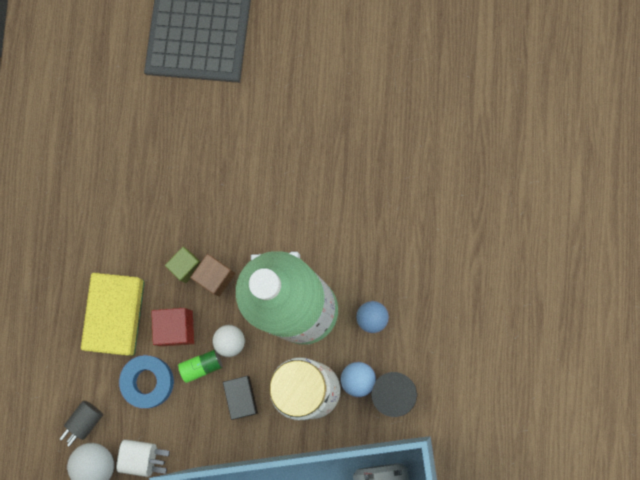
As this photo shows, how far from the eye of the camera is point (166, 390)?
141.4cm

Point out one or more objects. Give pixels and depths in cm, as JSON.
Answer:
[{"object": "plug", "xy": [140, 458], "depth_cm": 139.1}, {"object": "block", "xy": [183, 264], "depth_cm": 141.9}]

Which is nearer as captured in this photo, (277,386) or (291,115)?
(277,386)

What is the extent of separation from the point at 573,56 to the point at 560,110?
0.07 m

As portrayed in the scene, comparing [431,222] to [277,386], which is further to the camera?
[431,222]

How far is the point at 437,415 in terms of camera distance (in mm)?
1389

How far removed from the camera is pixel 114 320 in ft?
4.68

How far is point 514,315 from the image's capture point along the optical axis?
4.581ft

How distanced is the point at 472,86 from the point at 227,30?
0.33 metres

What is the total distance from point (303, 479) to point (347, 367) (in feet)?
0.50

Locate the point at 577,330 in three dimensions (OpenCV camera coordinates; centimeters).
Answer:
(32.0, 11.3, 138.5)

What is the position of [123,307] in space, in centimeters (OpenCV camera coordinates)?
(-25.2, 8.7, 142.8)

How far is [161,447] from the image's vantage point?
1423 mm

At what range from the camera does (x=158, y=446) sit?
1.42 metres

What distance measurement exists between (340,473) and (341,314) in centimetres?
19.9

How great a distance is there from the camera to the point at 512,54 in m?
1.45

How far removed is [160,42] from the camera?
58.54 inches

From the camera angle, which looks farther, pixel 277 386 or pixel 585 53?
pixel 585 53
